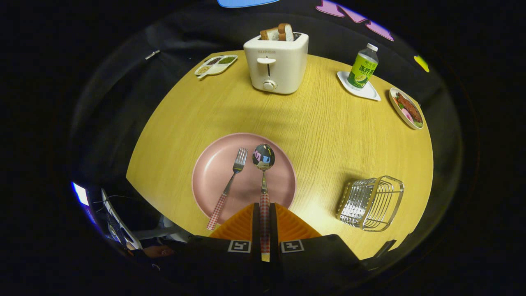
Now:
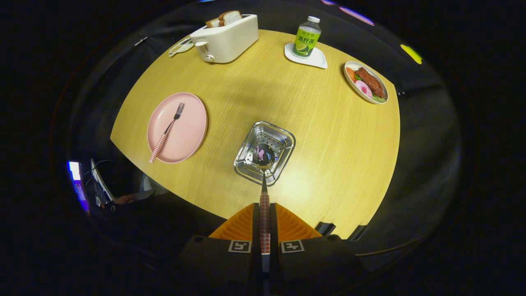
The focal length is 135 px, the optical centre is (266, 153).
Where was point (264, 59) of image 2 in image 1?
[326, 92]
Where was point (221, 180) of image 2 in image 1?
hidden
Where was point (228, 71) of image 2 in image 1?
[293, 106]
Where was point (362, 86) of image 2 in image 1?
[406, 114]
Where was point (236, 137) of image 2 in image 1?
[330, 190]
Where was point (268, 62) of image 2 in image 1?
[332, 95]
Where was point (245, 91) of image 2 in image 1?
[325, 132]
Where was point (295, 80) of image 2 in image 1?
[364, 117]
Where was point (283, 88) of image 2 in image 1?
[359, 127]
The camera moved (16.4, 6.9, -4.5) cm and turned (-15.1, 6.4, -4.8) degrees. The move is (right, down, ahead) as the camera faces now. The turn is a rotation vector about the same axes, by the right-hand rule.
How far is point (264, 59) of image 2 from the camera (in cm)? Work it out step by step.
Same point in image 1: (326, 92)
Lens distortion: too large to triangulate
Depth ≈ 32.3 cm
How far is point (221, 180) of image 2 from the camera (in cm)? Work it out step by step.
Same point in image 1: hidden, so can't triangulate
Depth ≈ 30.1 cm
